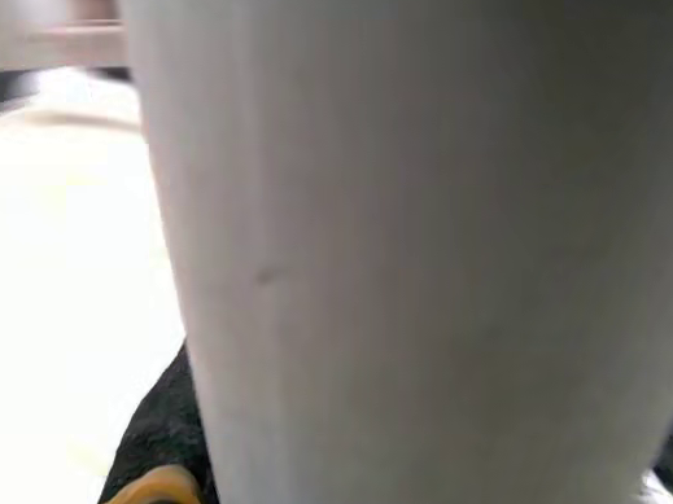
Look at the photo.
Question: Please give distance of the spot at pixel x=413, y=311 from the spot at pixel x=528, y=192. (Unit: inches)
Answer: The spot at pixel x=528, y=192 lies at a distance from the spot at pixel x=413, y=311 of about 0.6 in.

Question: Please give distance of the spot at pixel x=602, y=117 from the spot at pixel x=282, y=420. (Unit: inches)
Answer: The spot at pixel x=282, y=420 lies at a distance from the spot at pixel x=602, y=117 of about 1.8 in.

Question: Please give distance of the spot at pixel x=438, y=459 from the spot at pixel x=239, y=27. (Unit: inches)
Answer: The spot at pixel x=239, y=27 lies at a distance from the spot at pixel x=438, y=459 of about 2.0 in.

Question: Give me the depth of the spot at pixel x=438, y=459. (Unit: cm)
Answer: Looking through the camera, the spot at pixel x=438, y=459 is about 6.0 cm away.

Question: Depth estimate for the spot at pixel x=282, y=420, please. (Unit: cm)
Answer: Along the camera's viewing axis, the spot at pixel x=282, y=420 is 6.2 cm out.

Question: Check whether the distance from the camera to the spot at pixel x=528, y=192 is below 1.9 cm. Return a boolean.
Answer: False

